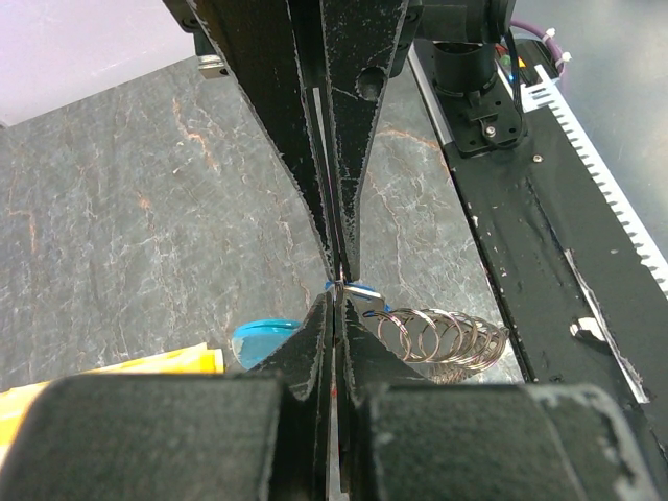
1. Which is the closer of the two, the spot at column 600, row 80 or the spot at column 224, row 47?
the spot at column 224, row 47
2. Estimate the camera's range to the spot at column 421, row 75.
19.1 in
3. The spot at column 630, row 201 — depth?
13.8 in
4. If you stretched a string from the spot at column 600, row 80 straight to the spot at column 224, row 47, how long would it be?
17.8 in
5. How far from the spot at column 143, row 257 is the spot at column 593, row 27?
22.4 in
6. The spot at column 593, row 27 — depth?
17.5 in
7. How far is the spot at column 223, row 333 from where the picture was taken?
15.9 in
